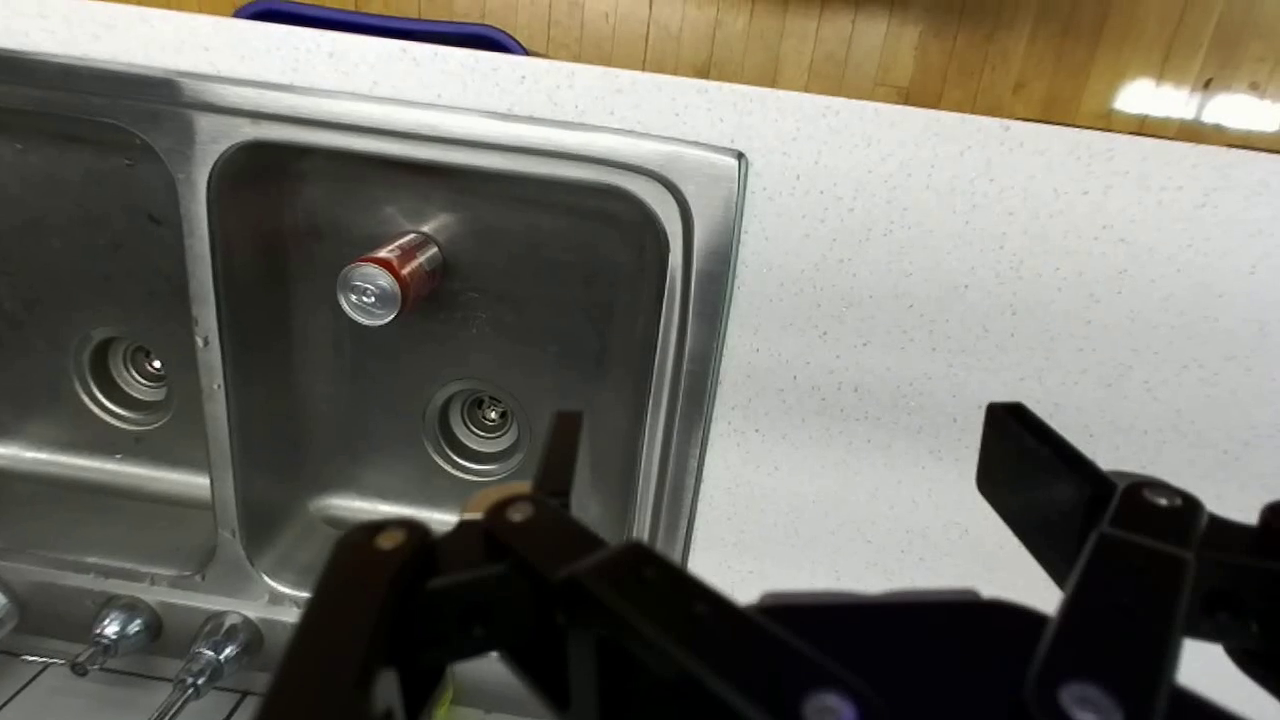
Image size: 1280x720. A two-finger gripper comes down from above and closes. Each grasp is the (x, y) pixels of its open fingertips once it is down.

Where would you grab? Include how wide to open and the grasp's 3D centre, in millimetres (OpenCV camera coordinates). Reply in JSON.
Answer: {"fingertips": [[357, 245], [413, 318]], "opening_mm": 76, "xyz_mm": [-223, -59, 624]}

